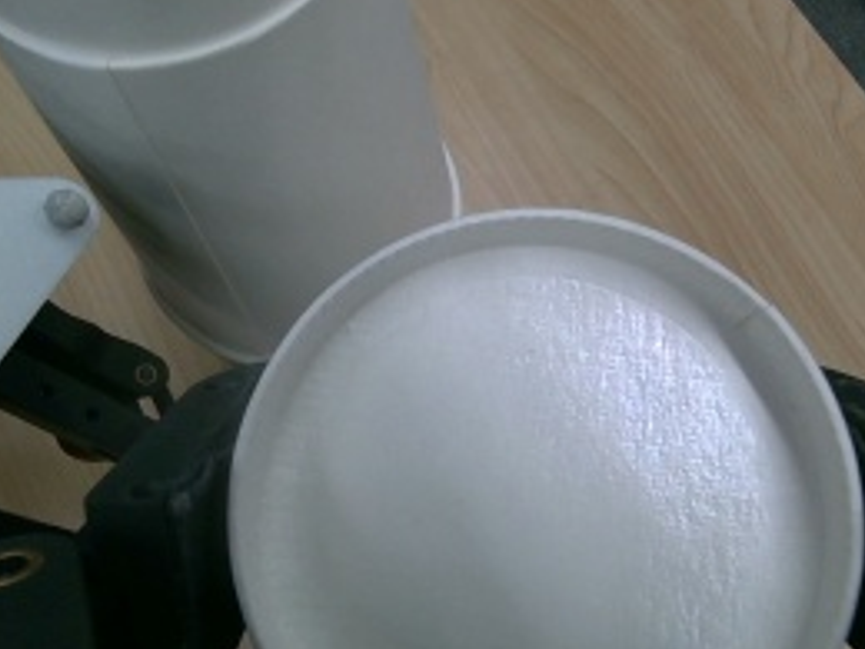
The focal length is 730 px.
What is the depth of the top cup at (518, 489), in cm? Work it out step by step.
Actual span ≈ 6.5 cm
Opposite edges: (234, 489), (860, 489)
Span in pixels = 860 - 234 = 626 px
Distance = focal length * actual span / span in pixels = 730 * 6.5 / 626 = 7.6 cm
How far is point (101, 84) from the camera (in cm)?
10.4
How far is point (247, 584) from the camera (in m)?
0.074
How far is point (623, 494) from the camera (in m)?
0.077
